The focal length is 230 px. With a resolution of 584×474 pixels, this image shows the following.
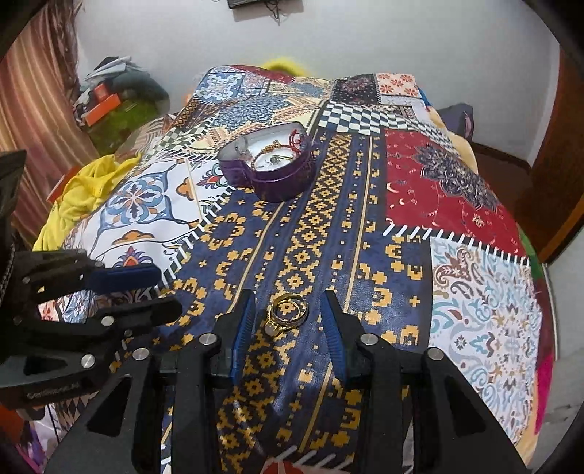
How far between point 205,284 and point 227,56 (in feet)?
5.011

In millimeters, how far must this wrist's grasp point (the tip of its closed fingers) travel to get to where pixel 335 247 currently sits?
52

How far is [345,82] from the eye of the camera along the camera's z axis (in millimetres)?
572

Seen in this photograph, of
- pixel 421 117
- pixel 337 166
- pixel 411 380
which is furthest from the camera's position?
pixel 421 117

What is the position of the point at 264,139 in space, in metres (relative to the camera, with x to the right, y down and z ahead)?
(-0.023, -0.113, 0.232)

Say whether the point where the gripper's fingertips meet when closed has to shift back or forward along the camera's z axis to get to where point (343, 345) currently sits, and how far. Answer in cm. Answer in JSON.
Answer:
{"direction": "back", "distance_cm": 5.3}

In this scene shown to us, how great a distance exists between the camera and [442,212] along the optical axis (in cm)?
15.1

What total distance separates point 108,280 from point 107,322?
0.043 m

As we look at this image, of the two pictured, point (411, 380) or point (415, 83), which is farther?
point (415, 83)

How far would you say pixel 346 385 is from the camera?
0.216ft

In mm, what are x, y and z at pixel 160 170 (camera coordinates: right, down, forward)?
(-159, -91, 248)

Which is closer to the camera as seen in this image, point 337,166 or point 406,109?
point 337,166

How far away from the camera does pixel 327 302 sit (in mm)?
107

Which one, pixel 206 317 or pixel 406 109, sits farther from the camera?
pixel 406 109

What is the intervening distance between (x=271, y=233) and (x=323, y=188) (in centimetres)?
6.8

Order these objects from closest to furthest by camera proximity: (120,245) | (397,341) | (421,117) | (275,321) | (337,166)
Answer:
(397,341), (275,321), (120,245), (337,166), (421,117)

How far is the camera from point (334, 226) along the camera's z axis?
0.165 m

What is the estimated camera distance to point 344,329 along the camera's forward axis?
8.6 cm

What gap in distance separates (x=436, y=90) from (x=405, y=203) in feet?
4.738

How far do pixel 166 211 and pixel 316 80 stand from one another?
2.299ft

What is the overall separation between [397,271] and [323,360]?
0.231 feet

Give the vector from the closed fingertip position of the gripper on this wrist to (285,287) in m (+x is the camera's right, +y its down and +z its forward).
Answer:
(-0.001, -0.007, 0.014)

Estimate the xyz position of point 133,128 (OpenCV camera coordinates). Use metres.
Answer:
(-1.097, -0.816, 1.211)

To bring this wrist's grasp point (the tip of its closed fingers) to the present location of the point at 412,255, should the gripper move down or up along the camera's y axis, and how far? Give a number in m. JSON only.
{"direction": "up", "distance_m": 0.027}

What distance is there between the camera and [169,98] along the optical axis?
1320mm

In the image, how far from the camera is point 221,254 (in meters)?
0.173

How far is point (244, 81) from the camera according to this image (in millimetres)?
511
